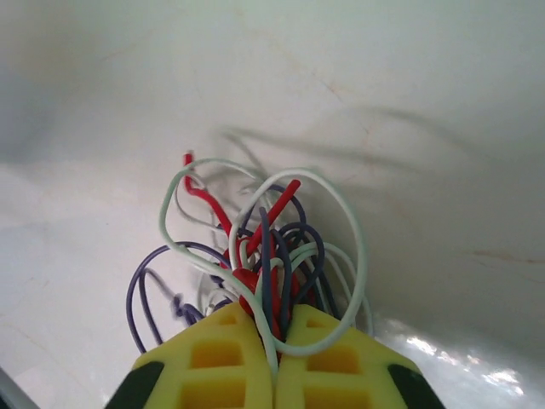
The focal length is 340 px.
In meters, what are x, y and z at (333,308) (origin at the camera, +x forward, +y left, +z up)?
(0.109, -0.020, -0.034)

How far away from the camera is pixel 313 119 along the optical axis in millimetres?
108

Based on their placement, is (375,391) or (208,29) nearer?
(375,391)

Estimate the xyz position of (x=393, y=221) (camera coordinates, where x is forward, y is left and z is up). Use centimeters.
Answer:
(10.0, -3.7, -0.5)

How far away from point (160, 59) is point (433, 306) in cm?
13.5

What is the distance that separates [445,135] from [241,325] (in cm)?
7.3

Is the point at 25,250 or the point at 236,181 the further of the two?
the point at 25,250

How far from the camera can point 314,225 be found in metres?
0.113

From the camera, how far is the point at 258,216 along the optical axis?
124 millimetres

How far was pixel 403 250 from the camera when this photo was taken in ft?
0.327

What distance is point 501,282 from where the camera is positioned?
88mm

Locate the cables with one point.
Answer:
(273, 248)

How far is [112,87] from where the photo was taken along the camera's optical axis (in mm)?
154

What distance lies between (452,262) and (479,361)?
2.9cm

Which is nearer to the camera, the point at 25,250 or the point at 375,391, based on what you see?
the point at 375,391

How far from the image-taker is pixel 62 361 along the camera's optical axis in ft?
0.714

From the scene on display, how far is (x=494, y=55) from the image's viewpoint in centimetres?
8.2
